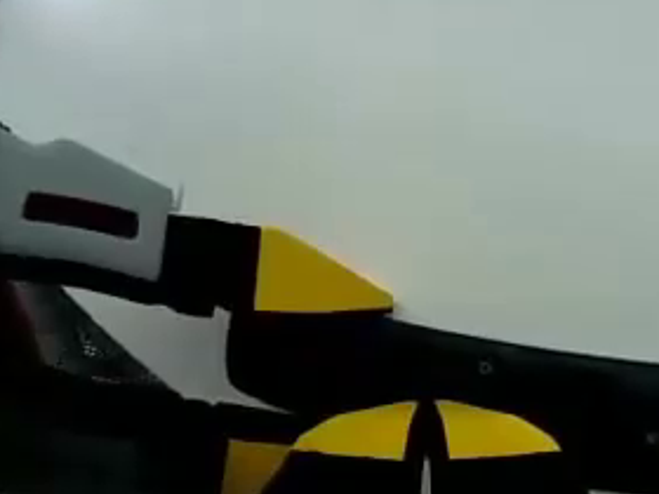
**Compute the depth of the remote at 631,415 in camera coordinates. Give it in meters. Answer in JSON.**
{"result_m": 0.112}

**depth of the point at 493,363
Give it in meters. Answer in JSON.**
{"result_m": 0.133}

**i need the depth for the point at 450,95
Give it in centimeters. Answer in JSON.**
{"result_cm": 15.3}

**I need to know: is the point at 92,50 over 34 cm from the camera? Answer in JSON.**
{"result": false}

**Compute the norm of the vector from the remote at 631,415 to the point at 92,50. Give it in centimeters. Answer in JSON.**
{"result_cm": 32.6}

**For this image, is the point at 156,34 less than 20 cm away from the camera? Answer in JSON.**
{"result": false}

